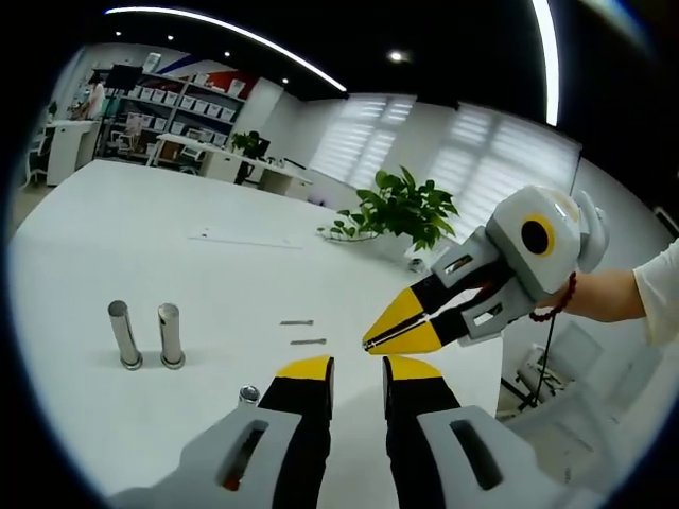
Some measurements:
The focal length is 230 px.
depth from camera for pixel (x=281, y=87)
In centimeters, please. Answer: 396.2cm.
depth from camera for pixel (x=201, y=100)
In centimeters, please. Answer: 287.3cm.
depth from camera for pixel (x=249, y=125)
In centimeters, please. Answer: 398.9cm.
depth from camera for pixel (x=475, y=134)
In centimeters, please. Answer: 214.2cm.
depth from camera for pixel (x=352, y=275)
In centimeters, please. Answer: 56.1cm.
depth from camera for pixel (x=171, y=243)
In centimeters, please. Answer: 29.3cm.
